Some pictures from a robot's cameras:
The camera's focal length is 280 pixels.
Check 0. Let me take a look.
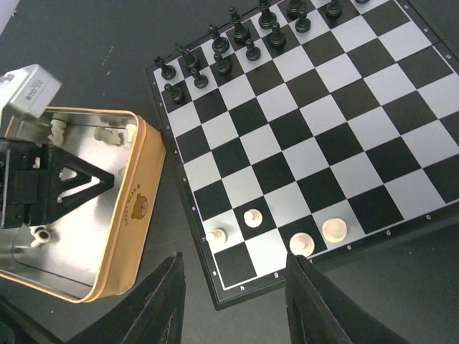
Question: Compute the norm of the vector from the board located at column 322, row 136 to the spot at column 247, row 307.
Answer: 7 in

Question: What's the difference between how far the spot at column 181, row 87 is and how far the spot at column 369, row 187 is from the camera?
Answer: 3 in

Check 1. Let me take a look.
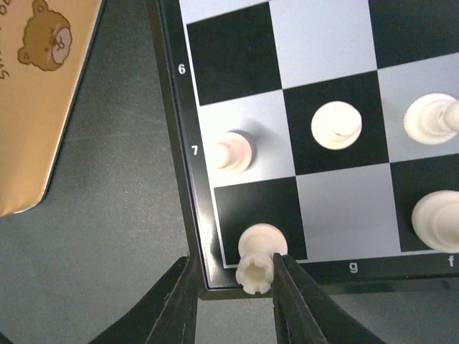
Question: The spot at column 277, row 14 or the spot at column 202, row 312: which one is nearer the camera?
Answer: the spot at column 277, row 14

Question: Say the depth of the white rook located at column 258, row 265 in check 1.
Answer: 3 in

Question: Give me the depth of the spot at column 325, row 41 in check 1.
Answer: 4 in

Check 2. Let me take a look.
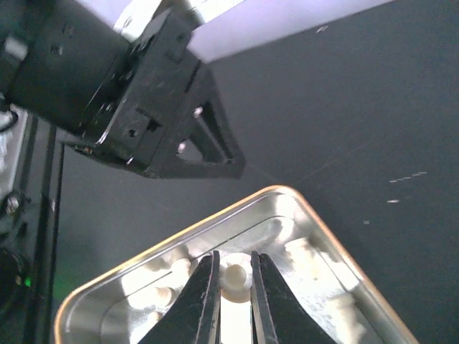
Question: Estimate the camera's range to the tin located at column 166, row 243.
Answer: 8 in

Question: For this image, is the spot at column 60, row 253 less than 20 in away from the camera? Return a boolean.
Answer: true

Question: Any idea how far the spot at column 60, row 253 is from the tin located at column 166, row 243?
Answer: 5 in

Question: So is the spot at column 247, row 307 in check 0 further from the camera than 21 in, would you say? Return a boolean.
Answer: false

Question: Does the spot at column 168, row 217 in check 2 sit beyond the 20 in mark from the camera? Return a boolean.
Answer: false

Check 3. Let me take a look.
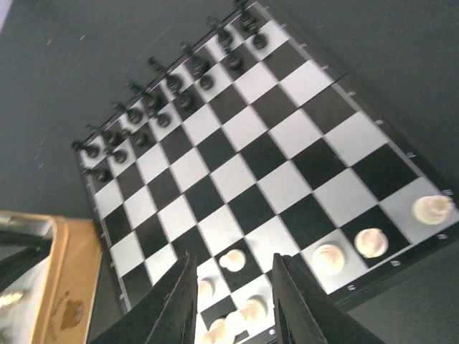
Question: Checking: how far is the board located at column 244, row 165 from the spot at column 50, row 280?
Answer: 8 in

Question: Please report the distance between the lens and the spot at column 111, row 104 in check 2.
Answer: 5 in

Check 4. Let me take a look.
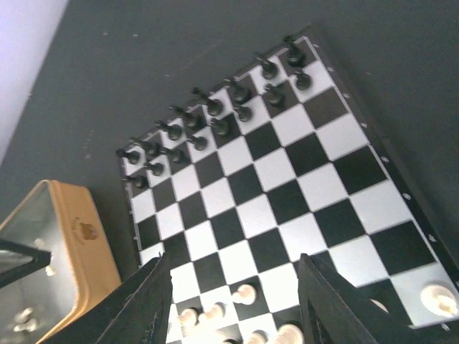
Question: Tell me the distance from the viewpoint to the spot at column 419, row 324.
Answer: 7 in

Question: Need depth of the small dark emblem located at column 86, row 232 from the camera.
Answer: 14 in

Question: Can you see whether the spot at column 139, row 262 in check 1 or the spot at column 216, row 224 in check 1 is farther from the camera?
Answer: the spot at column 139, row 262 in check 1

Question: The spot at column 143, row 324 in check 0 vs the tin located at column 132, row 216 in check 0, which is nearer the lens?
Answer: the spot at column 143, row 324 in check 0

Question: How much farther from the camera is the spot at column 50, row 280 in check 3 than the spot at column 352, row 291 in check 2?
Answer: 2 in

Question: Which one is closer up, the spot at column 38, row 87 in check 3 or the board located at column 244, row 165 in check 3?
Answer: the board located at column 244, row 165 in check 3

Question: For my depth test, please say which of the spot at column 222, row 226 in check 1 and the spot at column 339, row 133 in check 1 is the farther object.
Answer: the spot at column 222, row 226 in check 1

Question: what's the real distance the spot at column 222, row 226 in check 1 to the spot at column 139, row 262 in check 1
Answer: 2 in

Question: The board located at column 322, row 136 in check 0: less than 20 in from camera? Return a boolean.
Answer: true

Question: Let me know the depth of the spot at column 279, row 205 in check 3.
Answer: 9 in

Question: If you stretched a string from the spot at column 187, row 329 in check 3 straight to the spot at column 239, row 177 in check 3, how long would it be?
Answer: 7 in

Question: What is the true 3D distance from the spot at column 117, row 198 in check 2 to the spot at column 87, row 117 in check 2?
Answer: 7 in

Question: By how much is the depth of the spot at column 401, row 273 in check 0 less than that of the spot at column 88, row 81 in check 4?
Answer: 10 in

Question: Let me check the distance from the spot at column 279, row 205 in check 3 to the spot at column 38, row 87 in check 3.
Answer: 17 in

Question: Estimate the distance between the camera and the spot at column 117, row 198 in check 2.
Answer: 12 in

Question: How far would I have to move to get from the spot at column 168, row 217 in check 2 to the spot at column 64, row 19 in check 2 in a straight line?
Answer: 7 in

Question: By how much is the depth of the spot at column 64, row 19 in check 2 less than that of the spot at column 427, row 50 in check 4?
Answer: 5 in

